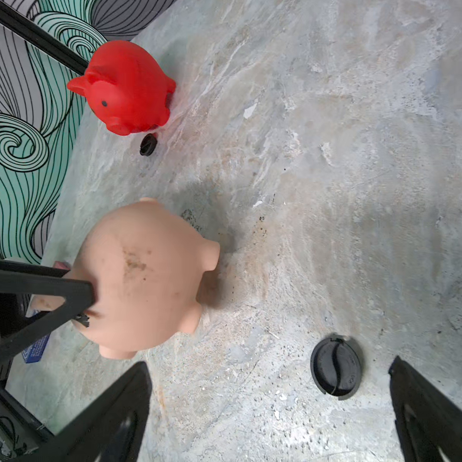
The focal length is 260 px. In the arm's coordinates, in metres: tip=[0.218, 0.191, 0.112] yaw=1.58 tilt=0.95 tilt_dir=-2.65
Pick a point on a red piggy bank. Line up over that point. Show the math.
Red piggy bank: pixel (124, 85)
Spot straight below the gripper: (350, 354)
Gap right in the picture ≈ -0.237 m
Gap up in the picture ≈ 0.288 m
Picture right, in the arm's axes = (cos(yaw), sin(yaw)) = (cos(1.58), sin(1.58)) = (-0.009, 1.000)
Picture up, in the arm's axes = (-sin(yaw), cos(yaw)) = (-1.000, -0.009)
Move = gap right × picture right + gap up × picture up = -0.237 × (-0.009, 1.000) + 0.288 × (-1.000, -0.009) = (-0.286, -0.240) m
Goal = tip + move = (0.218, 0.191) + (-0.286, -0.240) = (-0.068, -0.049) m
Length of the move = √((-0.286)² + (-0.240)²) = 0.373 m
Lined up before the move (within 0.02 m)? 0.373 ≥ 0.02, so no
